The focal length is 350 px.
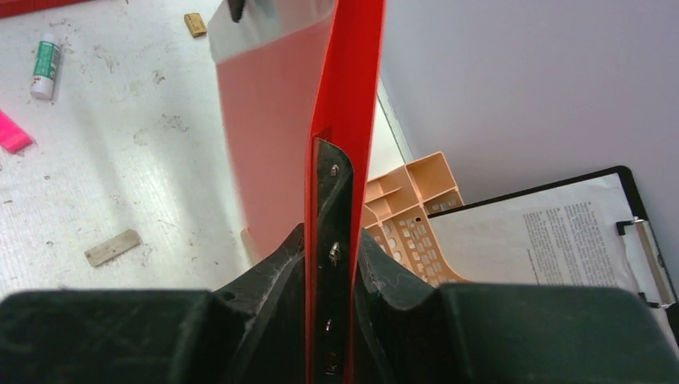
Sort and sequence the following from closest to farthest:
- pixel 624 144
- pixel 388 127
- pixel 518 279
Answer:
pixel 624 144 < pixel 518 279 < pixel 388 127

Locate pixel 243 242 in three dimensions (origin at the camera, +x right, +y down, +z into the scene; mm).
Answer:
(-131, 70, 484)

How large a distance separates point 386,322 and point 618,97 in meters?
0.45

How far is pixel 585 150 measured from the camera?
1.363ft

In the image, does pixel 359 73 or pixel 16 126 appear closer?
pixel 359 73

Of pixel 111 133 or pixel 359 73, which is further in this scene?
pixel 111 133

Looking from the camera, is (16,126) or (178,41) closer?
(16,126)

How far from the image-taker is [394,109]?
66.0 centimetres

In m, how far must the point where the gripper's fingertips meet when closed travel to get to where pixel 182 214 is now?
0.37

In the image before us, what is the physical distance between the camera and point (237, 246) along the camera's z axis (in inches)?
18.89

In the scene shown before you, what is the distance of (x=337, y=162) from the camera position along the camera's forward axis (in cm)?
10.1

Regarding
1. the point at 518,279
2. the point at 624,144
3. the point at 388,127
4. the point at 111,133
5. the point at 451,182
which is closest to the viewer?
the point at 624,144

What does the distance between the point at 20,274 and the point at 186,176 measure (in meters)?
0.20

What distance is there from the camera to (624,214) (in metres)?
0.39

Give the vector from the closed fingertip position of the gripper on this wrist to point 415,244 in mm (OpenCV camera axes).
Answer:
(130, 67, 410)

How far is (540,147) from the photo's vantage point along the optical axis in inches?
18.13

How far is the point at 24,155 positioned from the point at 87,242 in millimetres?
124

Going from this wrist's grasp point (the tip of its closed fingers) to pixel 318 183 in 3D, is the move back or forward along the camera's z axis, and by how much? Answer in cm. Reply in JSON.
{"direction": "back", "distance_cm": 4.8}

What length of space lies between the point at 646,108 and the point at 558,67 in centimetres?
10.1

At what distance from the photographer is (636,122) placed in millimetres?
367

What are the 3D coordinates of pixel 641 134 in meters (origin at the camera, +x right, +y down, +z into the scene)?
(0.326, -0.061, 0.367)

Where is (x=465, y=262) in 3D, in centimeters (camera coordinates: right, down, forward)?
(20.0, 11.1, 53.8)

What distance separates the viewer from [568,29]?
394mm

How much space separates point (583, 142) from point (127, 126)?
57.6 centimetres

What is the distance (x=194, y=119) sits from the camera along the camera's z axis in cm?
49.4

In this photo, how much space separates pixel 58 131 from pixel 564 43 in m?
0.61

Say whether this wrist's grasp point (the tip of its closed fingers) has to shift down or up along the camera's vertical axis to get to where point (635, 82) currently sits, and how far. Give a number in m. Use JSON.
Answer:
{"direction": "up", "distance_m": 0.133}
